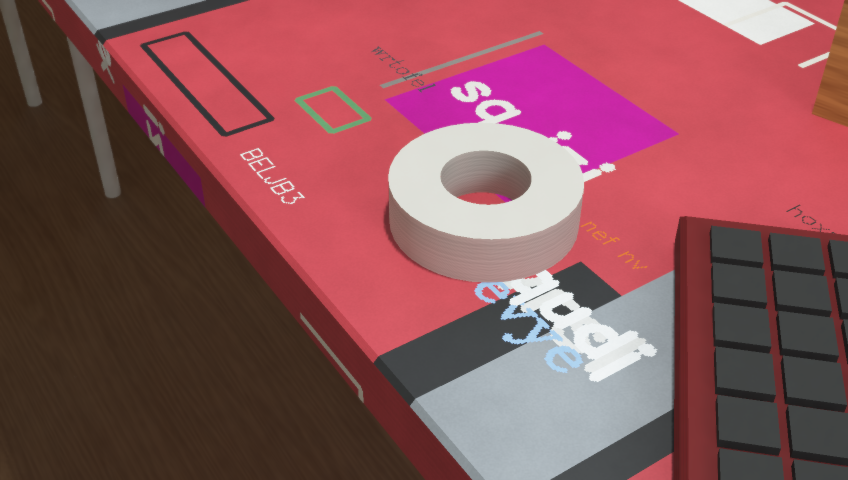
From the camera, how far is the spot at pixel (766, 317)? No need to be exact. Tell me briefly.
Depth: 31 cm.
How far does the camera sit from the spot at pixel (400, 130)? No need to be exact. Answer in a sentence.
I'd say 42 cm.
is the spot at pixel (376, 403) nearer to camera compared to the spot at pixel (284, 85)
yes
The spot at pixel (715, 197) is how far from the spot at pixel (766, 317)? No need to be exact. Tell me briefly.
roughly 8 cm
